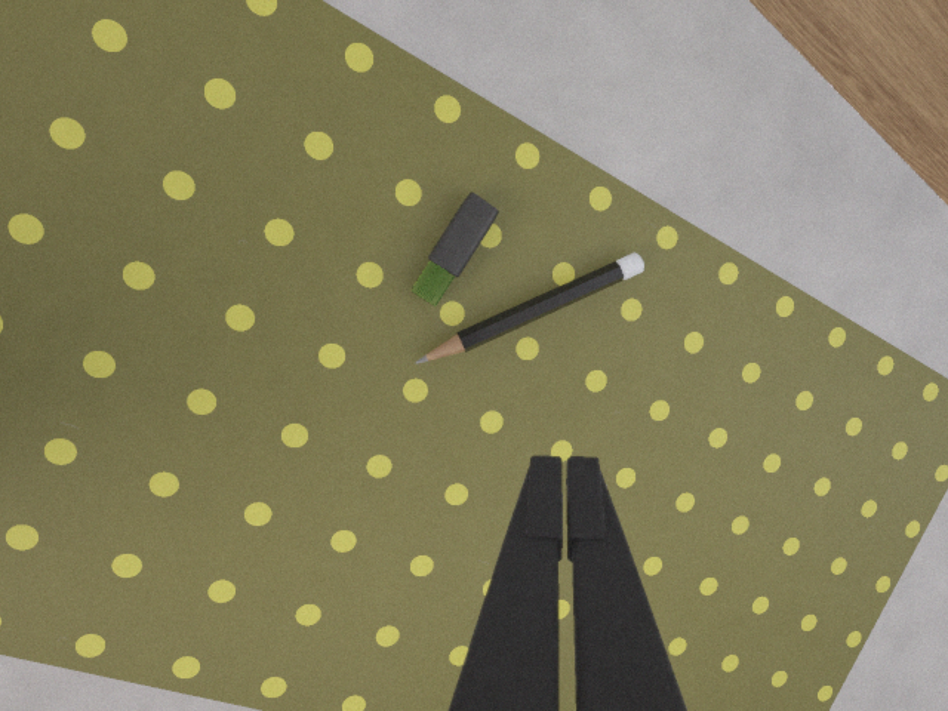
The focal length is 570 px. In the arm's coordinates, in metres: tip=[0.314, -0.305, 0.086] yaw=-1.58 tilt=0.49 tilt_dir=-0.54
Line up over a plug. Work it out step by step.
Plug: pixel (455, 248)
Where the gripper would land: (473, 351)
Error right in the image ≈ -0.008 m
Error up in the image ≈ 0.045 m
Image right, in the arm's axes = (cos(yaw), sin(yaw)) = (cos(-1.58), sin(-1.58)) = (-0.009, -1.000)
Image up, in the arm's axes = (-sin(yaw), cos(yaw)) = (1.000, -0.009)
Move = error right * image right + error up * image up = -0.008 * (-0.009, -1.000) + 0.045 * (1.000, -0.009) = (0.045, 0.008) m
Target = tip + move = (0.314, -0.305) + (0.045, 0.008) = (0.359, -0.297) m
Distance to move = sqrt(0.045^2 + 0.008^2) = 0.046 m
Already lined up (within 0.02 m)? 0.046 >= 0.02, so no
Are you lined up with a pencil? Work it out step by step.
Pencil: pixel (538, 307)
Where the gripper would land: (473, 351)
Error right in the image ≈ 0.027 m
Error up in the image ≈ 0.020 m
Image right, in the arm's axes = (cos(yaw), sin(yaw)) = (cos(-1.58), sin(-1.58)) = (-0.009, -1.000)
Image up, in the arm's axes = (-sin(yaw), cos(yaw)) = (1.000, -0.009)
Move = error right * image right + error up * image up = 0.027 * (-0.009, -1.000) + 0.020 * (1.000, -0.009) = (0.020, -0.027) m
Target = tip + move = (0.314, -0.305) + (0.020, -0.027) = (0.334, -0.332) m
Distance to move = sqrt(0.020^2 + (-0.027)^2) = 0.034 m
Lined up (within 0.02 m)? 0.034 >= 0.02, so no
